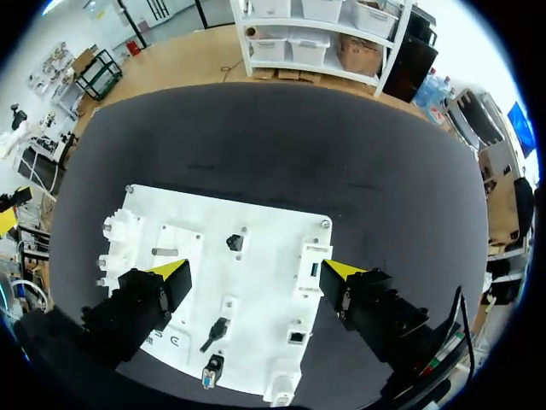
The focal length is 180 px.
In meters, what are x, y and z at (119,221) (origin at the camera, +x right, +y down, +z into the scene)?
(-0.188, 0.029, 0.182)

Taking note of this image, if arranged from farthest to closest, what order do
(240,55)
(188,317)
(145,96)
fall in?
(240,55), (145,96), (188,317)

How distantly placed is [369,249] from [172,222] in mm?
243

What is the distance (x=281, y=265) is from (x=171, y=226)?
0.14 m

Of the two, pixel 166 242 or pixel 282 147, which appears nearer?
pixel 166 242

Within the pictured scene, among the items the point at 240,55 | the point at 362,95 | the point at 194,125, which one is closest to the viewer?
the point at 194,125

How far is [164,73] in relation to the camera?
1414mm

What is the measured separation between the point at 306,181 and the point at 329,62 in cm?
136.6

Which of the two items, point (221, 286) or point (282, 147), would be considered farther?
point (282, 147)

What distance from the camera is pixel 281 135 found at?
23.7cm

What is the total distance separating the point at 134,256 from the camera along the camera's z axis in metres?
0.20

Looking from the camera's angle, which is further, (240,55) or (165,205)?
(240,55)

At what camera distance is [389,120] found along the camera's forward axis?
0.23 meters

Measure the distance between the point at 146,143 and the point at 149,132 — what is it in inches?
0.98

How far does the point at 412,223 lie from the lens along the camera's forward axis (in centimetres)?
18.4

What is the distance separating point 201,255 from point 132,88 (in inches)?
95.27

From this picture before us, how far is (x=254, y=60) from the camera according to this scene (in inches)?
42.60

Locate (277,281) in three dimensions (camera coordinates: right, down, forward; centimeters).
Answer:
(1.5, 8.6, 17.6)

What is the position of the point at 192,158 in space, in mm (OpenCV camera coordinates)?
(-100, -59, 239)

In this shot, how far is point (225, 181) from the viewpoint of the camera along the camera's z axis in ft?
0.73

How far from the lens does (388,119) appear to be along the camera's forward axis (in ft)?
0.77

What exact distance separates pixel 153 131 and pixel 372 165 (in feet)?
1.18

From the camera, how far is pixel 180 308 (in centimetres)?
16.8
